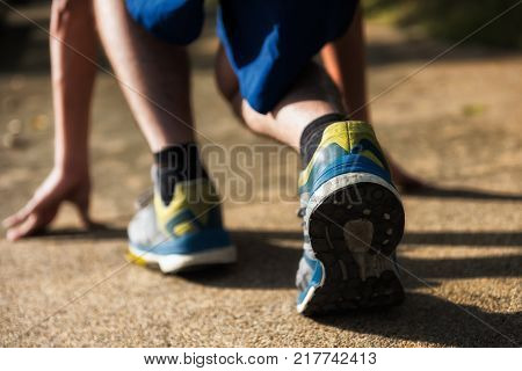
What does the running shoe @ (x=349, y=224) measure across in m?
Roughly 0.093 m

Give me the depth of the running shoe @ (x=349, y=224). In m, please.
Roughly 1.038 m

